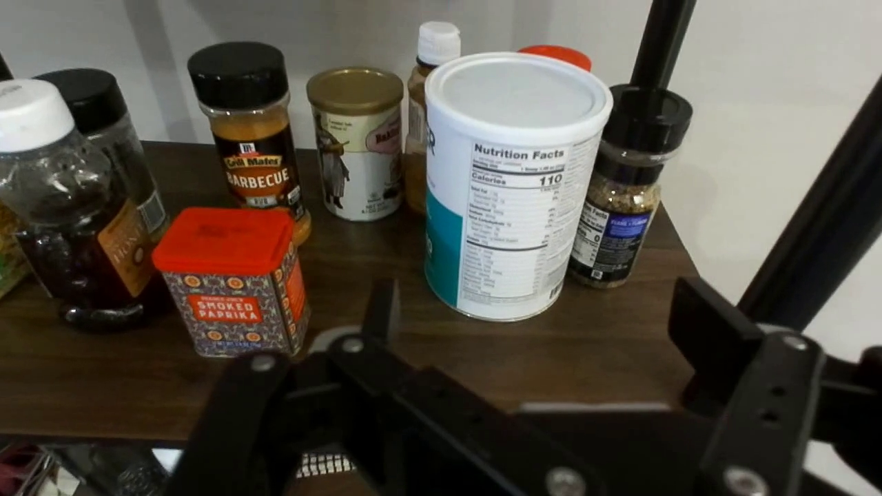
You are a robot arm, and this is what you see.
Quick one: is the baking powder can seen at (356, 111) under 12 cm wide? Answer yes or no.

yes

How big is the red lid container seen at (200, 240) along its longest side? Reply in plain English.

About 6.6 cm, I think.

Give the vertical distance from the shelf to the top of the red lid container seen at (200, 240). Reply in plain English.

It reaches 8.1 cm.

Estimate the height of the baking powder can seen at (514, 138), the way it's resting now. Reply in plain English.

Its top is 14.2 cm up.

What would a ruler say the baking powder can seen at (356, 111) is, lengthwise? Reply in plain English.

I'd say 11.7 cm.

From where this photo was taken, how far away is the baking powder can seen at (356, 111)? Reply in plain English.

The depth is 34.7 cm.

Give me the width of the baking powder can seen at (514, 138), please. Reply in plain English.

9.1 cm wide.

